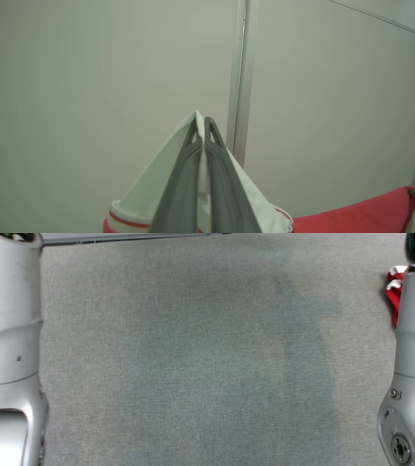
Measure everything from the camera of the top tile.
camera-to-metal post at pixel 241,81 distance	51 cm
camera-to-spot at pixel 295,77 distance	54 cm
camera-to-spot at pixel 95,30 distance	38 cm
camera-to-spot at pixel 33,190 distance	36 cm
